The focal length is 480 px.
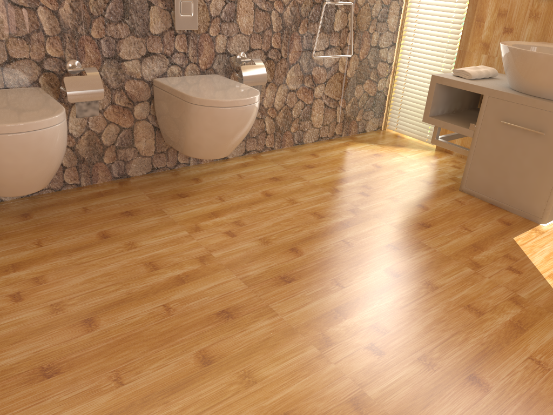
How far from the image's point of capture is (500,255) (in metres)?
2.05

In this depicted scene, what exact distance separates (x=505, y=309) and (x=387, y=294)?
42 cm

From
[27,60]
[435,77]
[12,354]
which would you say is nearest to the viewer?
[12,354]

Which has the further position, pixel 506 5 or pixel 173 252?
pixel 506 5

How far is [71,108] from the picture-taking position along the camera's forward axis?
217cm

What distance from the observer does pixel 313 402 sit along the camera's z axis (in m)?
1.28

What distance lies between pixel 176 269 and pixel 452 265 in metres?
1.10

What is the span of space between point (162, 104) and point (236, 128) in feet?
1.38

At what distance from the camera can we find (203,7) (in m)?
2.36

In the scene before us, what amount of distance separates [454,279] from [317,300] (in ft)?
1.90

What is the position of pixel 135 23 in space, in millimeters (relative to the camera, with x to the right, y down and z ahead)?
(-647, -843, 2194)

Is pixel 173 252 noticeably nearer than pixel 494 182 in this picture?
Yes

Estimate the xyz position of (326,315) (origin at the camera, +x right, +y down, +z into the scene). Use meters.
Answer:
(0.17, 0.36, 1.61)

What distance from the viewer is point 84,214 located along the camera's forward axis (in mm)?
2121

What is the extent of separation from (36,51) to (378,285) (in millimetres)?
1683

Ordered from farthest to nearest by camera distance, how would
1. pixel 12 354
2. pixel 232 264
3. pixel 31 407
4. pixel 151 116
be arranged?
pixel 151 116 → pixel 232 264 → pixel 12 354 → pixel 31 407

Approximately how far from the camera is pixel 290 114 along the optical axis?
2976mm

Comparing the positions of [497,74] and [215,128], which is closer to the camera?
[215,128]

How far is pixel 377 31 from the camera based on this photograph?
10.3 feet

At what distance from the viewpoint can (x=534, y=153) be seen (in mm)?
2291

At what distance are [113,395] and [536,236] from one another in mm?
1934

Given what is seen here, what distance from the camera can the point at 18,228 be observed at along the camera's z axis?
1980mm

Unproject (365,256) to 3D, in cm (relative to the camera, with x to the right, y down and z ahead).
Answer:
(37, 20, 197)
